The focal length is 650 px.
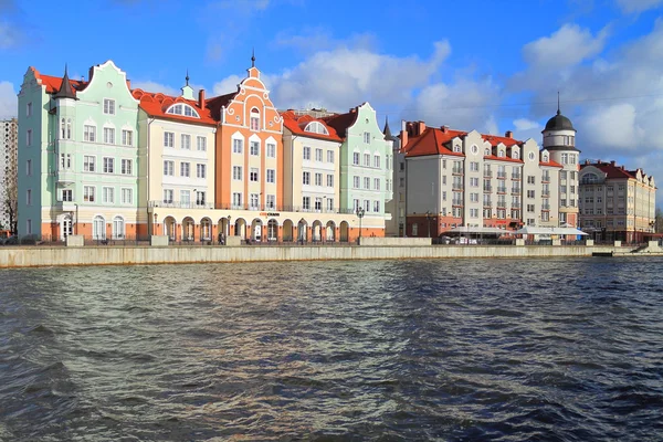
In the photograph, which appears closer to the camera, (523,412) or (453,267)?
(523,412)

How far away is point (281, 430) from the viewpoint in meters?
11.1

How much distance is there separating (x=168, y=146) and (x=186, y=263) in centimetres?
1791

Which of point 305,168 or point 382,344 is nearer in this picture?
point 382,344

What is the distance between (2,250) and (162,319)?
25.1 m

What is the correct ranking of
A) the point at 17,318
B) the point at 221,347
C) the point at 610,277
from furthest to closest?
the point at 610,277
the point at 17,318
the point at 221,347

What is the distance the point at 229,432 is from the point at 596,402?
736 centimetres

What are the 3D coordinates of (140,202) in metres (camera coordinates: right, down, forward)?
(-18.23, -1.74, 62.19)

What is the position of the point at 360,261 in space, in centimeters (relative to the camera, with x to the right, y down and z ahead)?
(265, 365, 5891)

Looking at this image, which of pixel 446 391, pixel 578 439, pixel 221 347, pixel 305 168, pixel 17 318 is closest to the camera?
pixel 578 439

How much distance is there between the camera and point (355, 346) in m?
18.1

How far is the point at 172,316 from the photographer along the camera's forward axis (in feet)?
76.0

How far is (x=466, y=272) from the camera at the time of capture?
48.8 m

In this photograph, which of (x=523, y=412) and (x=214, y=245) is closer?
(x=523, y=412)

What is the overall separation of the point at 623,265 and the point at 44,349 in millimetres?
59580

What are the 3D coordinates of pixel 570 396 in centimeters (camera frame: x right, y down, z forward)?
(497, 364, 1350)

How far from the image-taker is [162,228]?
61.8 metres

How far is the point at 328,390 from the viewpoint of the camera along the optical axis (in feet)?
44.3

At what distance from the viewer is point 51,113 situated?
2296 inches

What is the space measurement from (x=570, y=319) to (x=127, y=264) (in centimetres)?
3276

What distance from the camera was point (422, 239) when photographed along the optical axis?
224 feet

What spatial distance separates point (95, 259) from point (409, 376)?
35.9 metres

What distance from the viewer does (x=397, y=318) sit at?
23516mm
